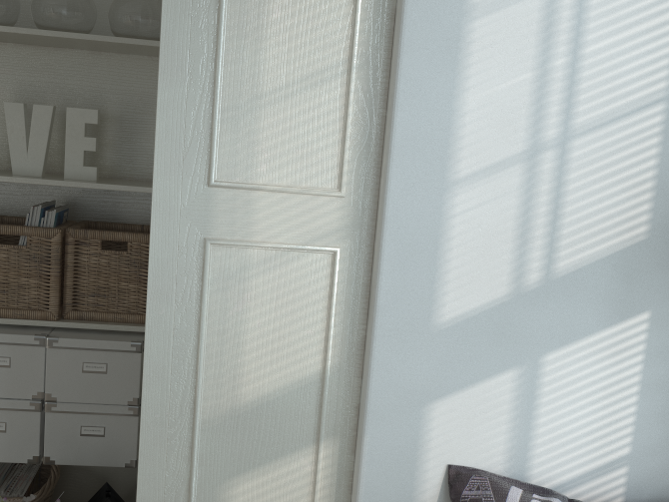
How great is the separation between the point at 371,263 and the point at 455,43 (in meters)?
0.41

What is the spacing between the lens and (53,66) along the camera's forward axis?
2.79 m

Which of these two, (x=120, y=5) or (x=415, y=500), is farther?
(x=120, y=5)

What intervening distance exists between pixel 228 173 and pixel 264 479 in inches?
22.5

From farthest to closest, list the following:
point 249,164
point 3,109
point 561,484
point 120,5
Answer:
point 3,109 > point 120,5 > point 561,484 > point 249,164

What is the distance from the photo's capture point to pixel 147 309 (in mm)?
1569

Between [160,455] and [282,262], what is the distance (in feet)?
1.37

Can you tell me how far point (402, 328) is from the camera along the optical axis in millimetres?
1592

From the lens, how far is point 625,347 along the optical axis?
165cm

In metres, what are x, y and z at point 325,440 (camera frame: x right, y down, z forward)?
(-0.02, 0.35, 1.64)

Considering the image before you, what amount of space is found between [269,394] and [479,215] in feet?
1.65

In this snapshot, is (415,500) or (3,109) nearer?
(415,500)

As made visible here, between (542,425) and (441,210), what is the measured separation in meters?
0.45

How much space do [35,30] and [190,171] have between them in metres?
1.17

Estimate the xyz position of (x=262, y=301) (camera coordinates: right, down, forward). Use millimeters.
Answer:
(-131, 92, 1594)

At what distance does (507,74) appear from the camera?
156 centimetres

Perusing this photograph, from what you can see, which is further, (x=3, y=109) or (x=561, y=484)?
(x=3, y=109)

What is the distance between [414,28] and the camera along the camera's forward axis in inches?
60.2

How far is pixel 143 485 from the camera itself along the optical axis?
161 cm

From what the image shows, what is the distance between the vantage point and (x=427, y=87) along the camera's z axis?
1.55 m

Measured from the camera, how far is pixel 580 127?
5.20ft

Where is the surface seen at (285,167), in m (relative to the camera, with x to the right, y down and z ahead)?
(-0.09, -0.15, 1.57)

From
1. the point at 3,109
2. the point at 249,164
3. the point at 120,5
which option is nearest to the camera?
the point at 249,164
